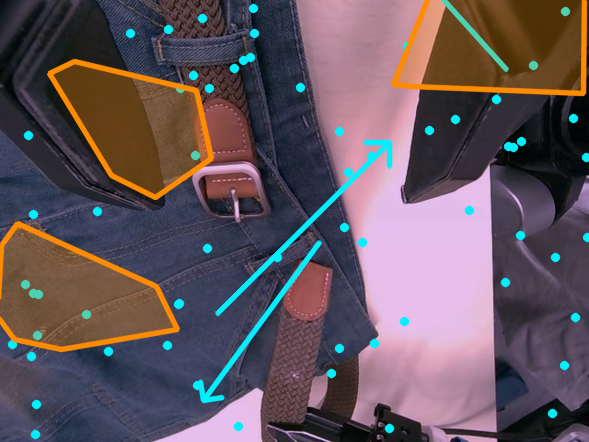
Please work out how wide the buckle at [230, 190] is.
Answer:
3.8 centimeters, roughly.
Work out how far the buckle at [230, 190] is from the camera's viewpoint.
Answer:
Approximately 21.0 centimeters.
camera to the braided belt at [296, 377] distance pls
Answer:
It's roughly 23.7 centimeters from the lens.
